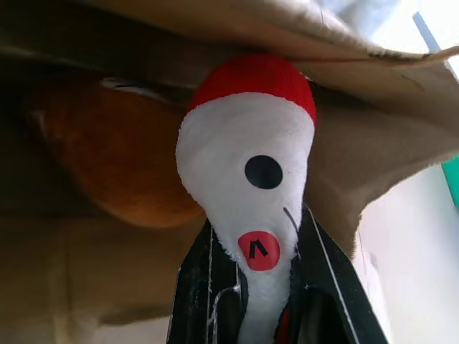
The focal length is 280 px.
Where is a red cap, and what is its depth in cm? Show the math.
Pixel: (256, 76)
Opposite edges: (205, 79), (310, 89)
Size in pixels = √((310 - 205)² + (89 - 79)²) = 105 px
Actual size ≈ 3.0 cm
Distance from the camera = focal length · actual size / size in pixels = 280 · 3.0 / 105 = 8.0 cm
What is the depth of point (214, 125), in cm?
7.2
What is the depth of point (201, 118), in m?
0.076
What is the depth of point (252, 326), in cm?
6.3
